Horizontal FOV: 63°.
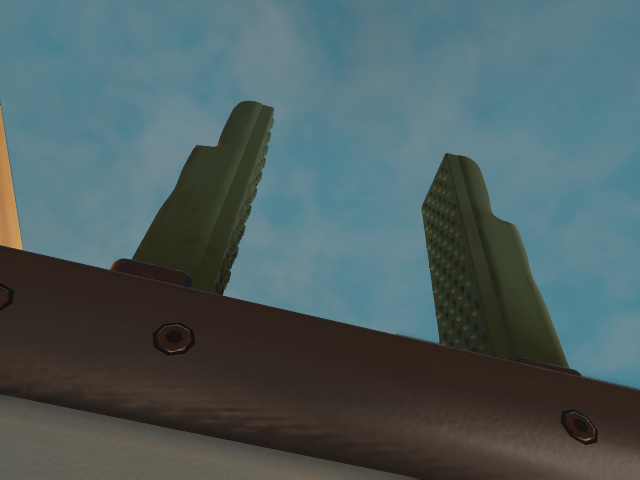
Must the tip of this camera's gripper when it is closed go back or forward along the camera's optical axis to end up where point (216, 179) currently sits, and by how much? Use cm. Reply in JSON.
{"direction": "back", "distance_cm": 4.3}

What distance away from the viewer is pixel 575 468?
0.196 feet

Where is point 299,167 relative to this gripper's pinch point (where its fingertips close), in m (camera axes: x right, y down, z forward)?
(-0.022, -0.020, 0.163)

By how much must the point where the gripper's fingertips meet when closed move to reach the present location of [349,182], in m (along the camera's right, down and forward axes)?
(0.009, -0.012, 0.167)

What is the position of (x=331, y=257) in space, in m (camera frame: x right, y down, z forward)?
(0.008, 0.012, 0.355)

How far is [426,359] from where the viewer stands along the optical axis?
0.219ft

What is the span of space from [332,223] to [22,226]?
0.214 meters

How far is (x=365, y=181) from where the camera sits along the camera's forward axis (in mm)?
316

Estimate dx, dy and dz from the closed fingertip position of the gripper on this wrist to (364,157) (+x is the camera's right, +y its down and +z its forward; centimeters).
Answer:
(1.7, -2.5, 15.5)

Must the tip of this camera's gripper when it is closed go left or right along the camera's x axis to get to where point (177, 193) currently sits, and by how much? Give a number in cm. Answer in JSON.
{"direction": "left", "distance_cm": 3.7}

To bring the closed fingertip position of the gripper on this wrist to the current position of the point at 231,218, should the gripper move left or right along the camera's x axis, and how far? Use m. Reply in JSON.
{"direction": "left", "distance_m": 0.026}

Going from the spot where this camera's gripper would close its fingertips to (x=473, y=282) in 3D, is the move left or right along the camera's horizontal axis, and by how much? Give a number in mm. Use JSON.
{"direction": "right", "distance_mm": 22}

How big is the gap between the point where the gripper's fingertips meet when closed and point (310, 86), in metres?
0.145

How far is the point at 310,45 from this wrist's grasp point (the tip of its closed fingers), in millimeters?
141

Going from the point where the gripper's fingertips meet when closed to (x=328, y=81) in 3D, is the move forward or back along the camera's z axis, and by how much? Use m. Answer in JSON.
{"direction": "forward", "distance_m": 0.129}

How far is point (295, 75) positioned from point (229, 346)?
0.787 feet

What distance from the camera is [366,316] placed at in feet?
1.272

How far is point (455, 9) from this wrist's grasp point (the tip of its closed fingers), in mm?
146

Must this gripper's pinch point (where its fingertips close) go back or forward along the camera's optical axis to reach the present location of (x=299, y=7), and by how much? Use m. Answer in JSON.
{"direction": "forward", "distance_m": 0.107}

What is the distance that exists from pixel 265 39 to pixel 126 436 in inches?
9.87
